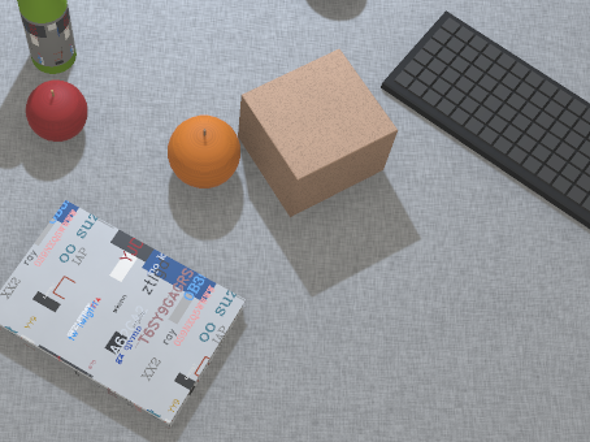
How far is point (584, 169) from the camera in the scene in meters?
1.148

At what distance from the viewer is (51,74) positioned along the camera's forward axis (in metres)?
1.154

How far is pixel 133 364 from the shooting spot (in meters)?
0.999

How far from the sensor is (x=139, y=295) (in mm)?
1031

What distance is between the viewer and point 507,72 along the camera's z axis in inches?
46.99

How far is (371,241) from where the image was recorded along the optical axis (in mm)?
1102

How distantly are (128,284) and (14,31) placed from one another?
35.1 cm

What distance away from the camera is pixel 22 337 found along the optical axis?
1000 millimetres

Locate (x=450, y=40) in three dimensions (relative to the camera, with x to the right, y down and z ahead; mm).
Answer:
(178, -207, 1201)

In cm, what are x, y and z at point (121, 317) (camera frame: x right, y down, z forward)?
(-17.4, 9.7, 101.9)

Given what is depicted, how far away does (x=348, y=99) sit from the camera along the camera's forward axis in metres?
1.072

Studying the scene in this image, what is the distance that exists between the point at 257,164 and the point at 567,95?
361mm

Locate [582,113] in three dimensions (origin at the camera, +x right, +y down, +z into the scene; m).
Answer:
(0.322, -0.120, 1.179)

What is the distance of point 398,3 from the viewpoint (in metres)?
1.239
